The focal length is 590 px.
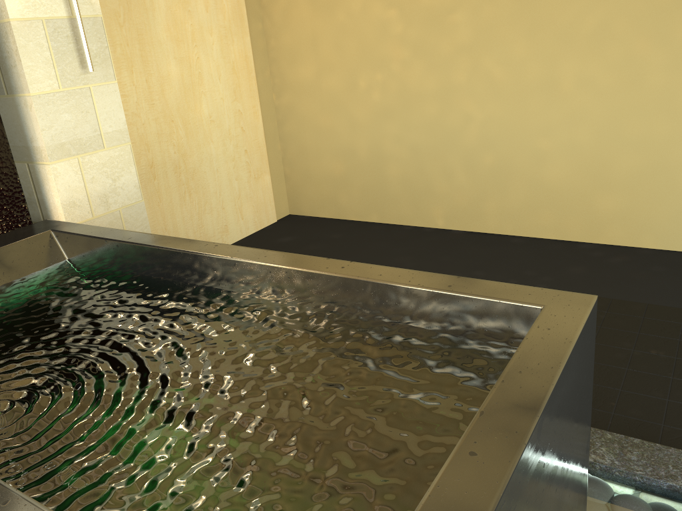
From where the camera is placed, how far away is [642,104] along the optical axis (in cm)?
318

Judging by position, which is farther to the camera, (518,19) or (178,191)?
(178,191)

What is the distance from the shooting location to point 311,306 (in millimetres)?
1670

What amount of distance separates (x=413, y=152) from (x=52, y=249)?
8.05 feet

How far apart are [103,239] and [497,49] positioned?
2.51m

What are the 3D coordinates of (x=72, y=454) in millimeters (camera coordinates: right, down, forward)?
(-529, 409, 1162)

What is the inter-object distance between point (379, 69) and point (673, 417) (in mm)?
2745

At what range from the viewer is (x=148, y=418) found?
1.24m

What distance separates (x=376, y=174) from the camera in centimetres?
423

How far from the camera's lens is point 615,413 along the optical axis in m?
2.08

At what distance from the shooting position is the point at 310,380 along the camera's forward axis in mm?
1316

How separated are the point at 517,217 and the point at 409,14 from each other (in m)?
1.45

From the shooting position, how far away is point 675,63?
303cm

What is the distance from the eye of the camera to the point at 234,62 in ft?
13.4

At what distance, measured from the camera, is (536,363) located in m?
1.09

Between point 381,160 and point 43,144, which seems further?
point 381,160

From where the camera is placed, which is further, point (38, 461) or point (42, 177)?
point (42, 177)

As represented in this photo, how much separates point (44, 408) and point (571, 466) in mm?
1163

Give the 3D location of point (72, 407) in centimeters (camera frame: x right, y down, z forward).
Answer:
(-60, 36, 131)

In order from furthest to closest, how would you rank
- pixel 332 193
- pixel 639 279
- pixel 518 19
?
pixel 332 193
pixel 518 19
pixel 639 279

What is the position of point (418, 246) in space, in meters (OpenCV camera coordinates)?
(0.50, 0.00, 3.82)

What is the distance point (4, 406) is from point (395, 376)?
89 cm

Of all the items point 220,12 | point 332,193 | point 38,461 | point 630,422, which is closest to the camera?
point 38,461
